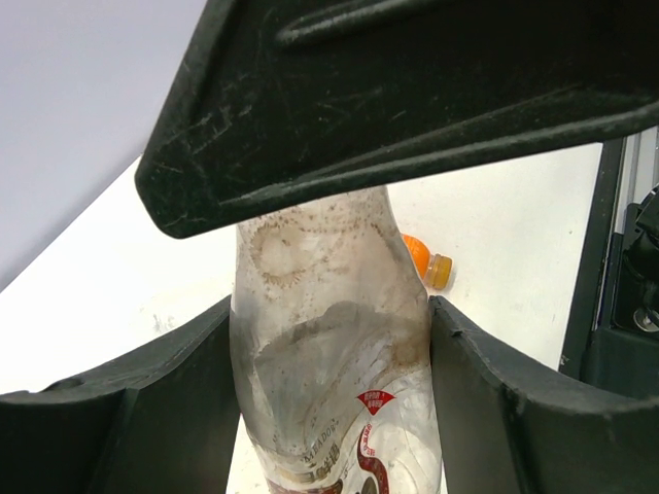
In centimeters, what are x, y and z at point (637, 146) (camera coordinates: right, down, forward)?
(46.7, -15.2, 64.3)

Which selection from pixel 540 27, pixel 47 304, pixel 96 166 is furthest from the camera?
pixel 96 166

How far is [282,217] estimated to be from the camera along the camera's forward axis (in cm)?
9.2

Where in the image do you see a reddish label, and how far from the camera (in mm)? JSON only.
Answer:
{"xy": [375, 399], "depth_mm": 111}

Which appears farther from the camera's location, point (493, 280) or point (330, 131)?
point (493, 280)

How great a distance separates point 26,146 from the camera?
0.610 metres

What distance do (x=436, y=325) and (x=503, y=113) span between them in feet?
0.240

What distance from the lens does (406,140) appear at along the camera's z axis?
0.068 metres

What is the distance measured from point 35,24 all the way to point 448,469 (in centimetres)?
69.4

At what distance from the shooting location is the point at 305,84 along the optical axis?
0.064 metres

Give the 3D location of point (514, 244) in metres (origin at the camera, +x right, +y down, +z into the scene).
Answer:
(0.243, -0.003, 0.571)

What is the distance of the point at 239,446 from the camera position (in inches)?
18.24

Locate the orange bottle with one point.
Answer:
(424, 262)

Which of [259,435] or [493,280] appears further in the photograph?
[493,280]

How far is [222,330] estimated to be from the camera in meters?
0.115

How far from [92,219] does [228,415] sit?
0.668 meters

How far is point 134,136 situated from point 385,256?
0.764 meters

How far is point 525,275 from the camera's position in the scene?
541 millimetres

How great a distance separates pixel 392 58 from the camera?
0.063 meters
